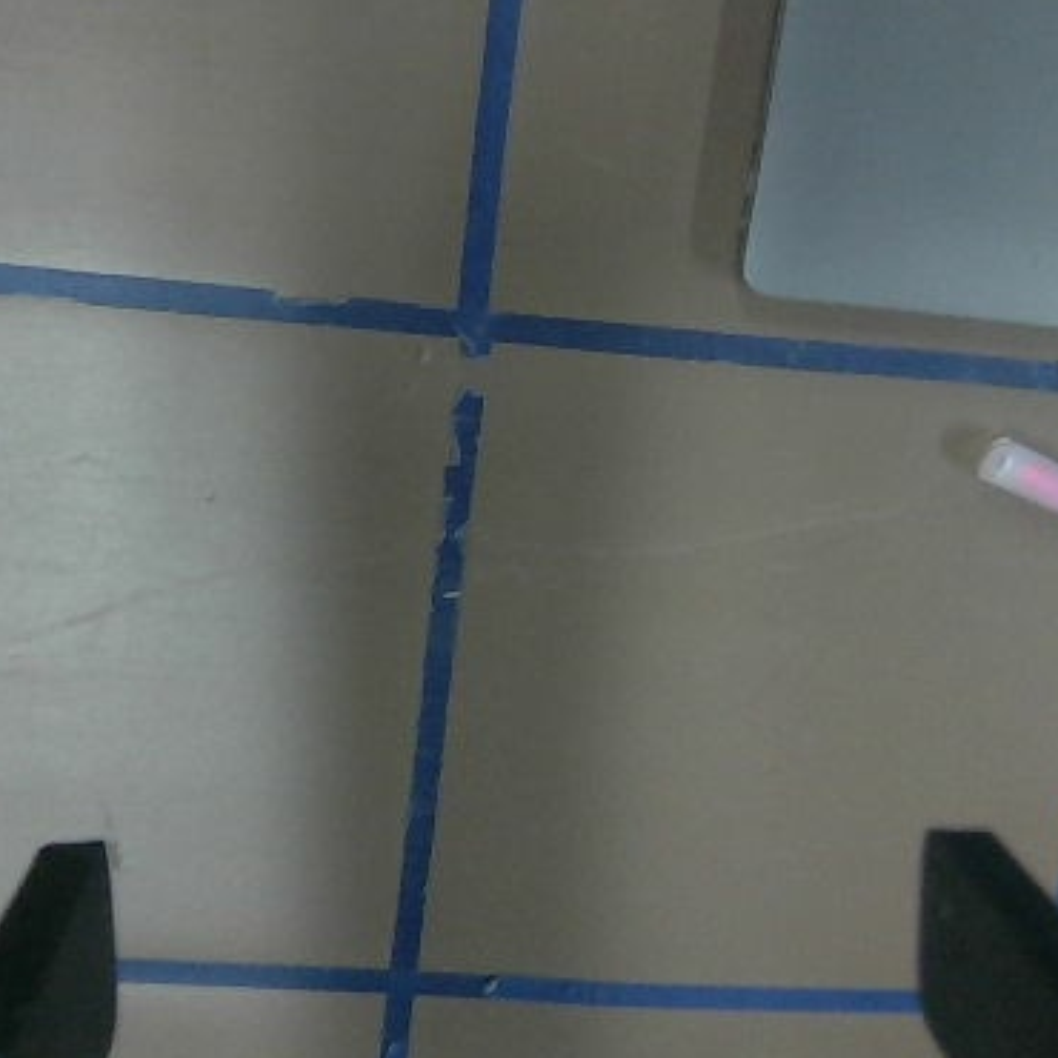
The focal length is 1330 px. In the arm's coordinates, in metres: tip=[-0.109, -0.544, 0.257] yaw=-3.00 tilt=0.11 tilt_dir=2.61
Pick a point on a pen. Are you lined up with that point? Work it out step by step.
Pen: pixel (1010, 467)
Going straight down, the gripper lands at: (377, 419)
Gap right in the picture ~ 0.207 m
Gap up in the picture ~ -0.022 m
Picture right, in the arm's axes = (cos(yaw), sin(yaw)) = (cos(-3.00), sin(-3.00)) = (-0.990, -0.141)
Picture up, in the arm's axes = (-sin(yaw), cos(yaw)) = (0.141, -0.990)
Move = gap right * picture right + gap up * picture up = 0.207 * (-0.990, -0.141) + (-0.022) * (0.141, -0.990) = (-0.208, -0.007) m
Goal = tip + move = (-0.109, -0.544) + (-0.208, -0.007) = (-0.317, -0.551) m
Length of the move = sqrt((-0.208)**2 + (-0.007)**2) = 0.208 m
Lined up (within 0.02 m)? 0.208 >= 0.02, so no
